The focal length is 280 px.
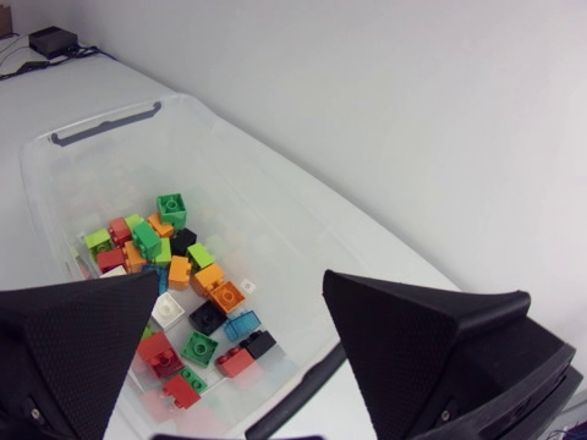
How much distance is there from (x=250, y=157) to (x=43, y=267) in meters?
0.30

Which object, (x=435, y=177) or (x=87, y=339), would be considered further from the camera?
(x=435, y=177)

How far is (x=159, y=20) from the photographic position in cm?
46.1

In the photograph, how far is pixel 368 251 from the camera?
47.2cm

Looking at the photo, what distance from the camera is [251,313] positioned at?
29.5 cm

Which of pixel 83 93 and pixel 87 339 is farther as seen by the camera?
pixel 83 93

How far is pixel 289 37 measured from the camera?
15.70 inches

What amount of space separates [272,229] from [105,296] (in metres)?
0.19

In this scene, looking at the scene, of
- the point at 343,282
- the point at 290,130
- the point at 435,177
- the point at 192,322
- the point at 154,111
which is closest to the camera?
the point at 343,282

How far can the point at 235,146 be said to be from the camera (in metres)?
0.24

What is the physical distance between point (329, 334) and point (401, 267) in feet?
1.10

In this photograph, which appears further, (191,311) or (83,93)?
(83,93)

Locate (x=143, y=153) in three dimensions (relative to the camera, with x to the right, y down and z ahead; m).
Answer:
(-0.165, -0.075, 0.272)

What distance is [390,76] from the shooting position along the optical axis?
372 millimetres

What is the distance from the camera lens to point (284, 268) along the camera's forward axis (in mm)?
258

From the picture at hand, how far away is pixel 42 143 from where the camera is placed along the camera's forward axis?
0.16 m

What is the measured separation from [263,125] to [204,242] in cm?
30.1

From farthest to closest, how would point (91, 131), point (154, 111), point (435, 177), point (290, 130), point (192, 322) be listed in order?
1. point (290, 130)
2. point (435, 177)
3. point (192, 322)
4. point (154, 111)
5. point (91, 131)

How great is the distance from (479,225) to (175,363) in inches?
20.56

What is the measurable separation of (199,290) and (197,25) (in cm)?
50.9

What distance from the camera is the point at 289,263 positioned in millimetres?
251

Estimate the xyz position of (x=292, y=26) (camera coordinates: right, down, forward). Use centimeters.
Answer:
(1.3, -32.0, 38.3)

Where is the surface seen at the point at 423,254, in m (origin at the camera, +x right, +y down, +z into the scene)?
(0.275, 0.074, 0.537)
